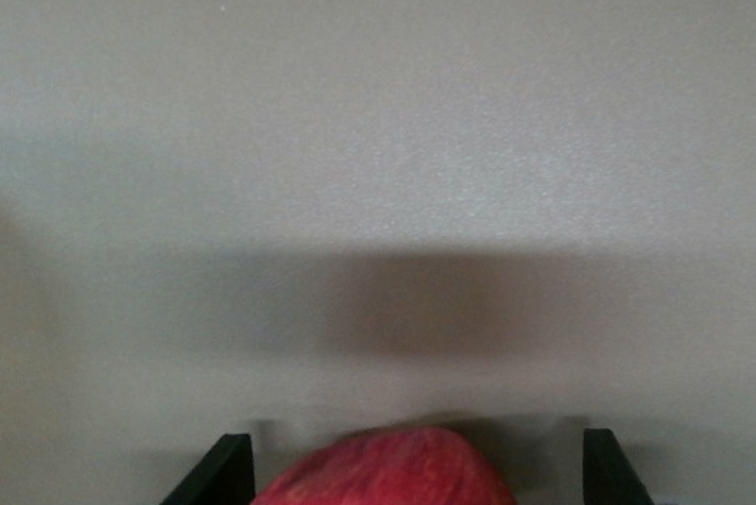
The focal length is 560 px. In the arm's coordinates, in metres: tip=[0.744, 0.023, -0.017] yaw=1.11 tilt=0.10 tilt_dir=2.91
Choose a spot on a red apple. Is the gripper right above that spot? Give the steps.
Red apple: pixel (409, 499)
Where the gripper would land: (421, 444)
Error right in the image ≈ 0.002 m
Error up in the image ≈ 0.007 m, after correcting for the viewing angle (in raw pixels, the point is below the landing spot)
Image right, in the arm's axes = (cos(yaw), sin(yaw)) = (cos(1.11), sin(1.11)) = (0.445, 0.896)
Image up, in the arm's axes = (-sin(yaw), cos(yaw)) = (-0.896, 0.445)
Move = error right × image right + error up × image up = 0.002 × (0.445, 0.896) + 0.007 × (-0.896, 0.445) = (-0.005, 0.005) m
Target = tip + move = (0.744, 0.023) + (-0.005, 0.005) = (0.739, 0.028) m
Length of the move = √((-0.005)² + 0.005²) = 0.007 m
Lined up (within 0.02 m)? 0.007 < 0.02, so yes
